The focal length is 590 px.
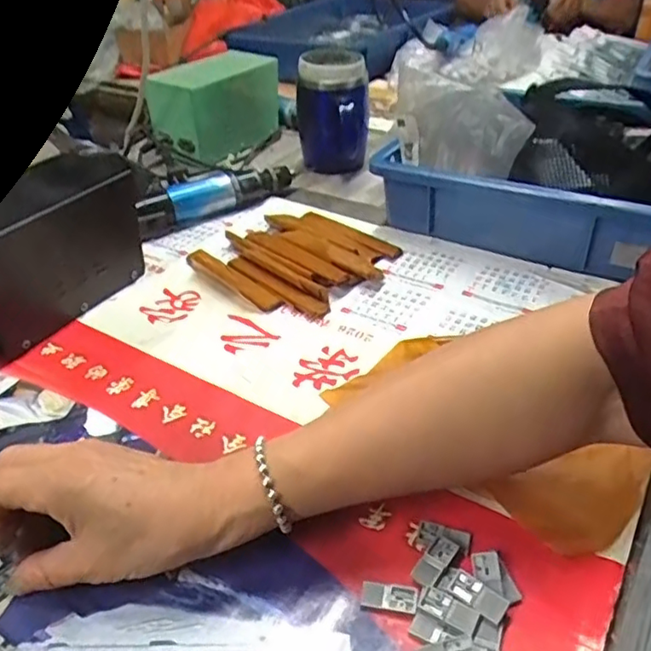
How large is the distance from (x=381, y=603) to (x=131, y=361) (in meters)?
0.275

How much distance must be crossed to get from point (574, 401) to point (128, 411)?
299 millimetres

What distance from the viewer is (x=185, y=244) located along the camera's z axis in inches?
24.53

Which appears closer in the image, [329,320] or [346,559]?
[346,559]

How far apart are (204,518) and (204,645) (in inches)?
2.43

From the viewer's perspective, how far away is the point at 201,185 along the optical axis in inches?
25.67

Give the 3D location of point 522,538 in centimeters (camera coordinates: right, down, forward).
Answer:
(10.8, 11.6, 32.1)

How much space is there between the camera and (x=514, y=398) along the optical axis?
288 millimetres

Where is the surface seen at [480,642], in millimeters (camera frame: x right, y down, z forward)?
(73, 150, 278)

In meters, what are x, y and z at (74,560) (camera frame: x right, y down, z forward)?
(-0.125, 0.117, 0.292)

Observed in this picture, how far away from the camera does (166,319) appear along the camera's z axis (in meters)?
0.515

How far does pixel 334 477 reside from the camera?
294 mm

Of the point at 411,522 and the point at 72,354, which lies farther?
the point at 72,354

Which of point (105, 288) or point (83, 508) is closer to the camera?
point (83, 508)

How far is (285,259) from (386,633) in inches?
13.67

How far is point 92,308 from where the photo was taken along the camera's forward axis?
0.528 meters

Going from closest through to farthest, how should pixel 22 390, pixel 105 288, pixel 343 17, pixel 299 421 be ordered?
pixel 299 421, pixel 22 390, pixel 105 288, pixel 343 17

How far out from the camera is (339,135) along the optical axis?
709 mm

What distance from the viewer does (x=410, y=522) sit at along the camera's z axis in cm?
33.9

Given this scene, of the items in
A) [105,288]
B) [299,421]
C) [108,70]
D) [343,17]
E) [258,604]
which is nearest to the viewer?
[258,604]

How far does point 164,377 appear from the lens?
0.450 metres

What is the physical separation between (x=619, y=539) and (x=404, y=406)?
138 millimetres

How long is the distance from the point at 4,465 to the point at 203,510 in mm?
104
